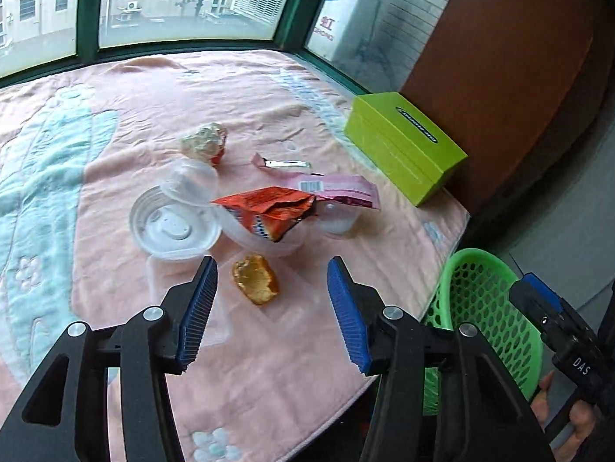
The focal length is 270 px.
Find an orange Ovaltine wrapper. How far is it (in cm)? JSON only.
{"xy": [269, 212], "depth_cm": 22.4}
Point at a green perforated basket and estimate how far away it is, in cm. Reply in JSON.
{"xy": [476, 281], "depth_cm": 34.5}
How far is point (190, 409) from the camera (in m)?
0.157
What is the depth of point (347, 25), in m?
0.871
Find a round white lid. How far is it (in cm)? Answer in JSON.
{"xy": [172, 230], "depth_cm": 26.2}
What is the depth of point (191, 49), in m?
0.613
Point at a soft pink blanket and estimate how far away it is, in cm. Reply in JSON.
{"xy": [269, 388], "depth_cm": 18.6}
